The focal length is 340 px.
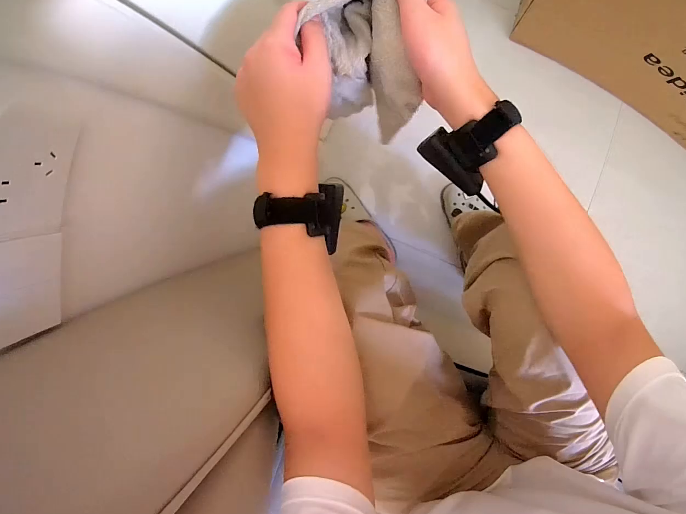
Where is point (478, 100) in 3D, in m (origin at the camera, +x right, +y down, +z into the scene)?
(0.099, -0.123, 0.224)

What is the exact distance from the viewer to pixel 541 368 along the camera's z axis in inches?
11.91

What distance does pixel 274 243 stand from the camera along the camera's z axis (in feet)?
0.88

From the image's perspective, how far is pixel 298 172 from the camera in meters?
0.26

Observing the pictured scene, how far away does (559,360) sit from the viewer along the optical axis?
287mm

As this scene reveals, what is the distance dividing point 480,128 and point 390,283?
22.3cm

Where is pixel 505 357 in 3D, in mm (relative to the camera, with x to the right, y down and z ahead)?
(185, 116, 343)

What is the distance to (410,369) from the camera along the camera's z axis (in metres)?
0.34

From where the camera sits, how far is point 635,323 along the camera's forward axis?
0.20 meters

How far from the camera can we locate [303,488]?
0.23m

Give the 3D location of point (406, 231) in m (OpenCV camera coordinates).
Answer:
(0.255, -0.103, 1.351)

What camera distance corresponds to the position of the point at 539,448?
1.116ft

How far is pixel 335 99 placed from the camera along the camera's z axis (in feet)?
1.01
